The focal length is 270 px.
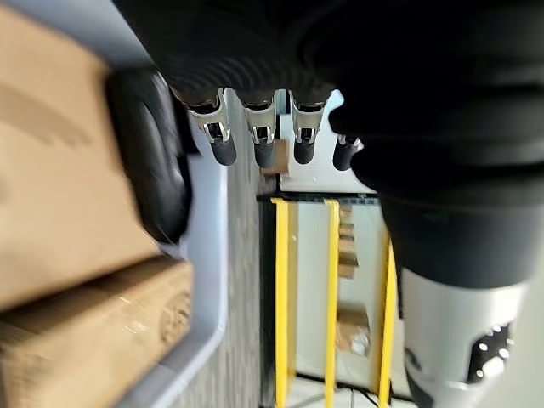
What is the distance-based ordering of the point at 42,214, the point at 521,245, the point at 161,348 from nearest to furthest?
1. the point at 521,245
2. the point at 42,214
3. the point at 161,348

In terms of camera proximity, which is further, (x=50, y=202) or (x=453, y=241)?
(x=50, y=202)

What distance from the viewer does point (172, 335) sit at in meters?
0.40

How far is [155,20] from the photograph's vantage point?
0.234 feet

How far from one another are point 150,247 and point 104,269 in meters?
0.07

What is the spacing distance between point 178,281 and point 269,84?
0.38m

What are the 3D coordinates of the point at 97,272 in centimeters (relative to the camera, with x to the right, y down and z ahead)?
(-21.5, 6.3, 31.8)

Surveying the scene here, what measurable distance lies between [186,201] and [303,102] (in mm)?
318

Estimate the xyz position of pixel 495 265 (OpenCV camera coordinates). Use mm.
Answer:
(51, 11, 63)

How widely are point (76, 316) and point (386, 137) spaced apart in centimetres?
32.7

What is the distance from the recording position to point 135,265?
0.36 m

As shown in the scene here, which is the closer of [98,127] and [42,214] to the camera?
[42,214]

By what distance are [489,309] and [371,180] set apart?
4.4 cm

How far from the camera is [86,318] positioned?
0.27m

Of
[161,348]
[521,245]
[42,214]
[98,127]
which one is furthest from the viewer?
[161,348]

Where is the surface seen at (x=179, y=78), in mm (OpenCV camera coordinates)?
(-35, -50, 95)

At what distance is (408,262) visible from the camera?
7.6 cm

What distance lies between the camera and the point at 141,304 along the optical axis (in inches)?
13.46

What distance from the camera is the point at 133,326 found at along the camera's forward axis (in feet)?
1.09

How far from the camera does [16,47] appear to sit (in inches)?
8.98

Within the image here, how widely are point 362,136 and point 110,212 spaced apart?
13.33 inches

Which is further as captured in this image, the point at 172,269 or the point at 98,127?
the point at 172,269

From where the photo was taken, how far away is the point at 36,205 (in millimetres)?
255
